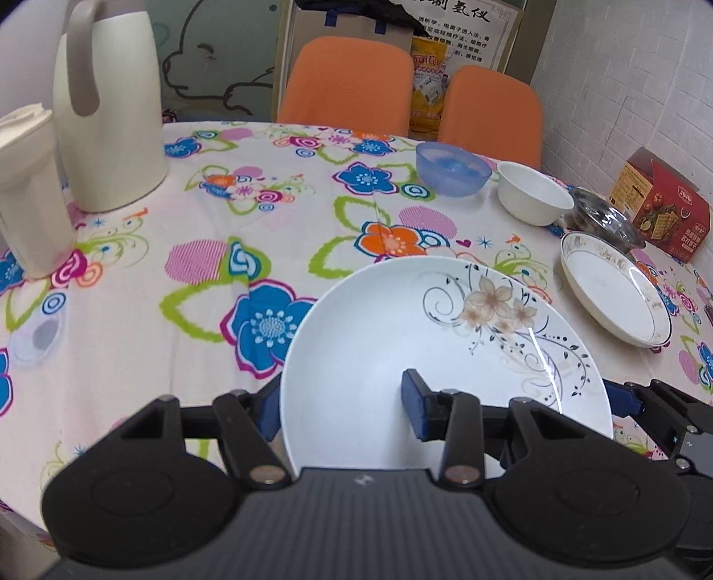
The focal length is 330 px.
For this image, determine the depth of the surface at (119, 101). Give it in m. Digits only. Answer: 0.206
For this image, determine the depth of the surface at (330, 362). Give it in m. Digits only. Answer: 0.156
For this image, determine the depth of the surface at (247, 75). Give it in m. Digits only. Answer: 1.164
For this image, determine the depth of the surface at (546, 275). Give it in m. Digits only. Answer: 0.324
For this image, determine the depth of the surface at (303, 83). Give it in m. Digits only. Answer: 0.782
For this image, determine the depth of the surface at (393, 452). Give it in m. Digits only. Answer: 0.142
